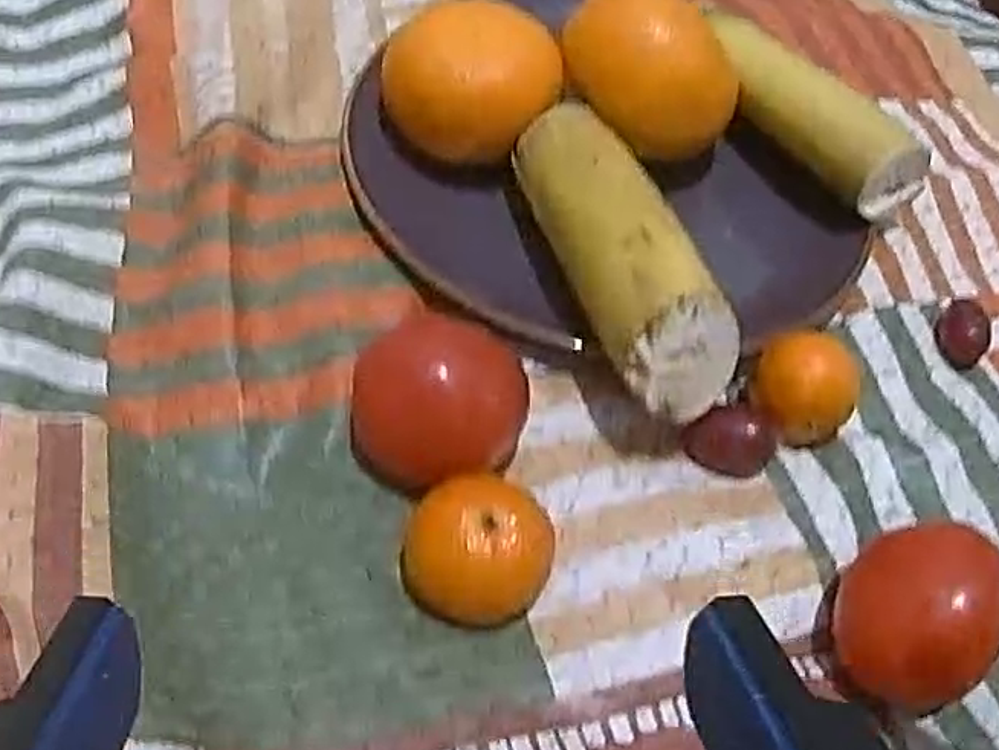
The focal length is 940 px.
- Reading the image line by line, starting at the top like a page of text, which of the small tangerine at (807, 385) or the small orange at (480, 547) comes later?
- The small orange.
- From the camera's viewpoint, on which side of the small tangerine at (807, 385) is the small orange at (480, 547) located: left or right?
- Left.
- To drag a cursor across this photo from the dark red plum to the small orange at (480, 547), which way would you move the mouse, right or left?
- Left.
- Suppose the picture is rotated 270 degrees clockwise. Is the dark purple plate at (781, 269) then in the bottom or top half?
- Top.
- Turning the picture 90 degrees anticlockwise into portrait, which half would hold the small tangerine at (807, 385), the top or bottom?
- Top.
